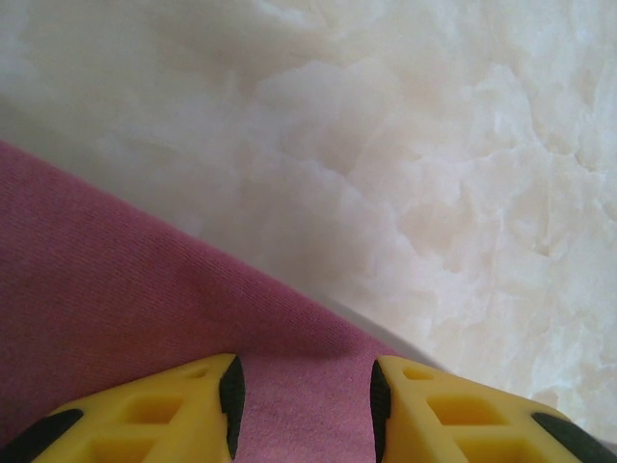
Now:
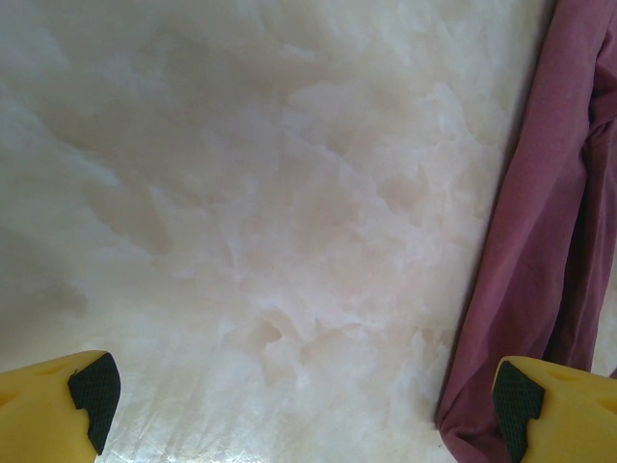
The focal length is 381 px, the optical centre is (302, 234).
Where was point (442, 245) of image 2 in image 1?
[489, 296]
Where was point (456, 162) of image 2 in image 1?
[515, 179]
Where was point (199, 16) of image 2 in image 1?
out of view
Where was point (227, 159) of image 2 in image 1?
[143, 187]
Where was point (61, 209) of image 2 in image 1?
out of view
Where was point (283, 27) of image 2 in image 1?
out of view
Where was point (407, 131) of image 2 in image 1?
[446, 136]
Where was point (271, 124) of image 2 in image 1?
[224, 129]
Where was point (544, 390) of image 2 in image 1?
on the gripper
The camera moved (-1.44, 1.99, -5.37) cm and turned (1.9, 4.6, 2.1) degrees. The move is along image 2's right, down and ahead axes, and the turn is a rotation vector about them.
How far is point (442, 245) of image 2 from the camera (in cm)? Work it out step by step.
In image 1: (489, 296)
Lens distortion: small
With the camera's turn undone = (489, 296) rotated by (-1.9, -4.6, -2.1) degrees = (456, 300)
Disparity in y = 300 - 245 = 55 px
Pixels from centre = 300 - 234 = 66 px
Depth = (focal length * move down - pixels from centre * move ahead) / disparity = (381 * 1.99 - 66 * (-5.37)) / 55 = (758.19 - (-354.42)) / 55 = 1112.61 / 55 = 20.2 cm
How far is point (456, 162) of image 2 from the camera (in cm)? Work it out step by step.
In image 1: (515, 179)
Lens distortion: small
With the camera's turn undone = (515, 179) rotated by (-1.9, -4.6, -2.1) degrees = (474, 187)
Disparity in y = 187 - 162 = 25 px
Pixels from centre = 187 - 234 = -47 px
Depth = (focal length * move down - pixels from centre * move ahead) / disparity = (381 * 1.99 - (-47) * (-5.37)) / 25 = (758.19 - 252.39) / 25 = 505.8 / 25 = 20.2 cm
